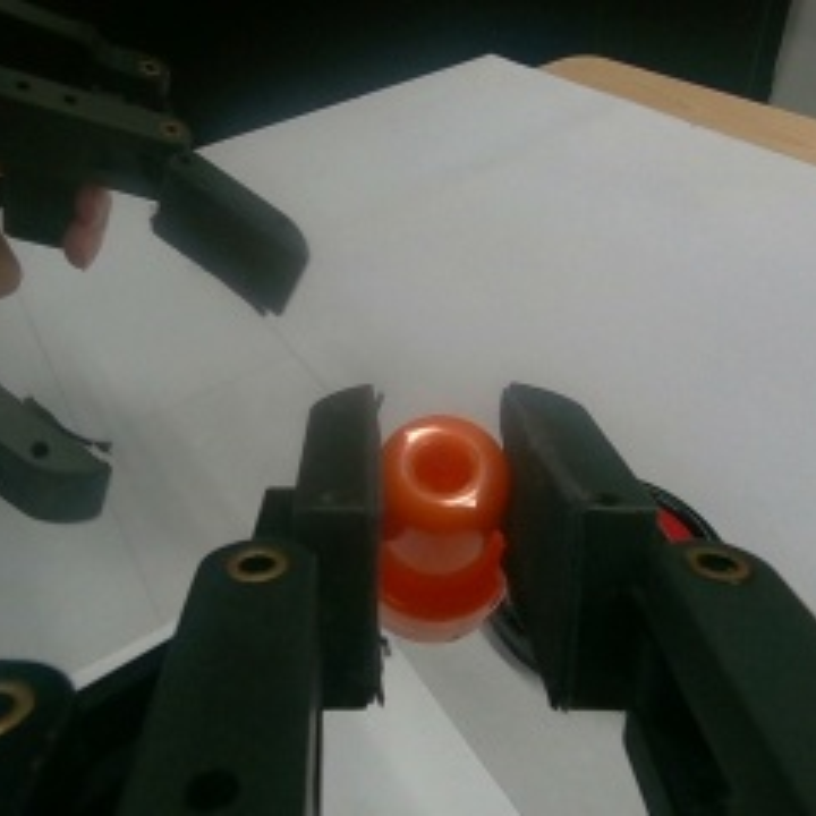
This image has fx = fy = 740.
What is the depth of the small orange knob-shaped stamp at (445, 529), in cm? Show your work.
Actual size ≈ 3.0 cm
Endpoints: (445, 416), (445, 637)
Size in the image = 637 - 416 = 221 px
Depth = focal length * actual size / size in the image = 740 * 3.0 / 221 = 10.0 cm
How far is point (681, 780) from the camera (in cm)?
6.5
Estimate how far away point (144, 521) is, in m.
0.255
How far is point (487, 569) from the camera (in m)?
0.097
